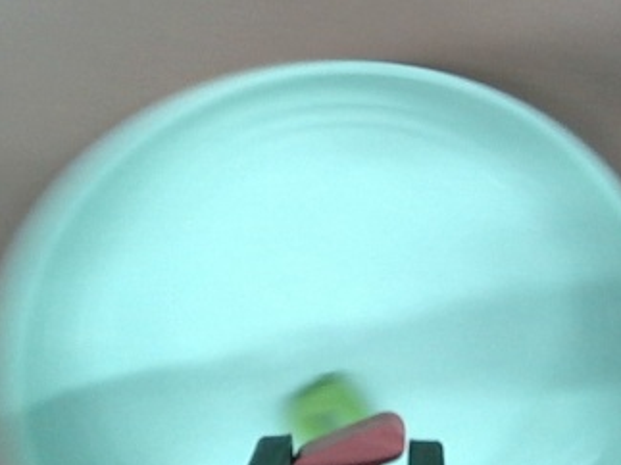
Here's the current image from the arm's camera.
Seen from the camera, the green plate at pixel (168, 252) lies at a depth of 22.5 centimeters.
Along the camera's viewing axis, the surface at (448, 254) is 22.6 centimeters out.
Going straight from the surface at (479, 162) to the green plate at pixel (168, 252) covers 9.5 centimeters.
Looking through the camera, the surface at (331, 171) is about 21.7 centimeters away.
From where the picture was taken, the surface at (27, 273) is about 21.3 centimeters away.
The z-distance from the camera to the surface at (479, 162) is 21.2 centimeters.
A straight line from the surface at (331, 171) to the surface at (60, 162) would be 7.9 centimeters long.
The range from the camera to the surface at (245, 227) is 22.4 centimeters.
